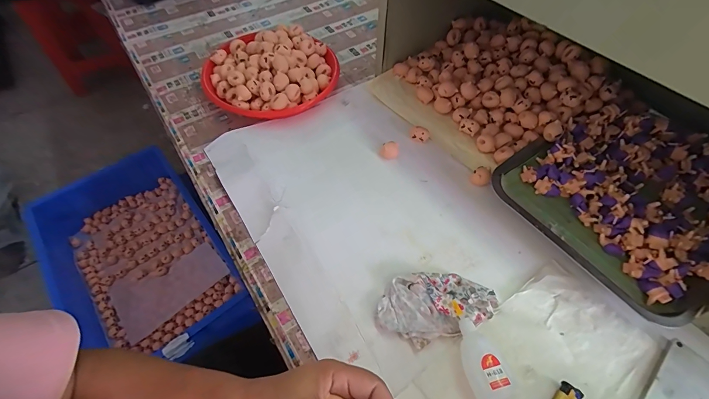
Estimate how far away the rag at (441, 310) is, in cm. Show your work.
Edge pixels: (380, 328), (489, 288)
Real size ≈ 13.5 cm
Apparent size = sqrt((489 - 380)^2 + (328 - 288)^2) = 116 px
Focal length ≈ 330 px
Depth = focal length * real size / apparent size = 330 * 13.5 / 116 = 38.4 cm
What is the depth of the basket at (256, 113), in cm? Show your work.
Edge pixels: (203, 64), (333, 90)
Real size ≈ 23.6 cm
Apparent size = sqrt((333 - 203)^2 + (90 - 64)^2) = 133 px
Depth = focal length * real size / apparent size = 330 * 23.6 / 133 = 58.6 cm
